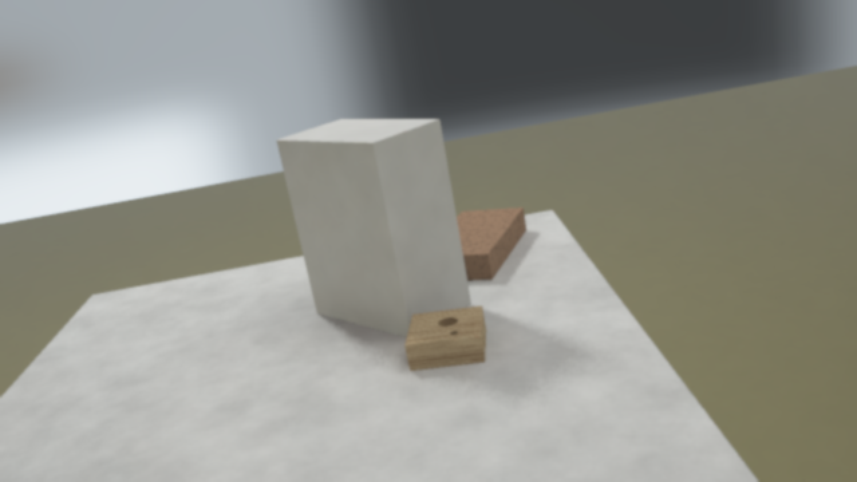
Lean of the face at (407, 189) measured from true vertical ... 0 deg
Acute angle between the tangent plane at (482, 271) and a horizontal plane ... 89 deg
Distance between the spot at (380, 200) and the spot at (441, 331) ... 133 mm
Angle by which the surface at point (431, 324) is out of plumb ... 89 deg
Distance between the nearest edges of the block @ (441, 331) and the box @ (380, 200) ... 5 mm
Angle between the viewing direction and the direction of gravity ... 72 deg
